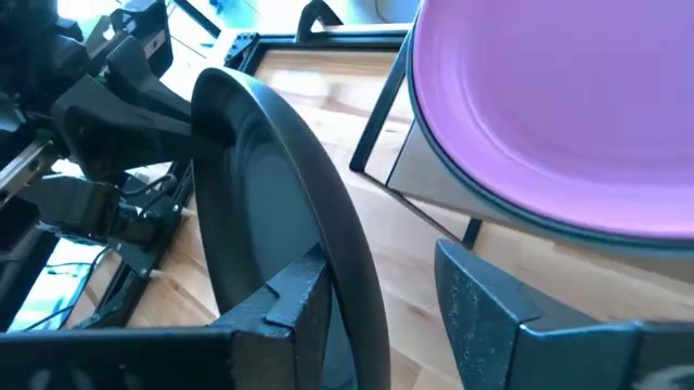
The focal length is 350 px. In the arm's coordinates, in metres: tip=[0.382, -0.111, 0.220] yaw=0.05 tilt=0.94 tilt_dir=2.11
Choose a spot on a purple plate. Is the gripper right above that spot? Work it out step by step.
Purple plate: at (555, 79)
Where the gripper would land: (387, 255)
Gap right in the picture ≈ 0.060 m
Gap up in the picture ≈ 0.086 m
Picture right, in the arm's axes = (cos(yaw), sin(yaw)) = (cos(0.05), sin(0.05)) = (0.999, 0.050)
Picture up, in the arm's axes = (-sin(yaw), cos(yaw)) = (-0.050, 0.999)
Move = gap right × picture right + gap up × picture up = 0.060 × (0.999, 0.050) + 0.086 × (-0.050, 0.999) = (0.056, 0.089) m
Goal = tip + move = (0.382, -0.111) + (0.056, 0.089) = (0.438, -0.022) m
Length of the move = √(0.056² + 0.089²) = 0.105 m
Lined up (within 0.02 m)? 0.105 ≥ 0.02, so no
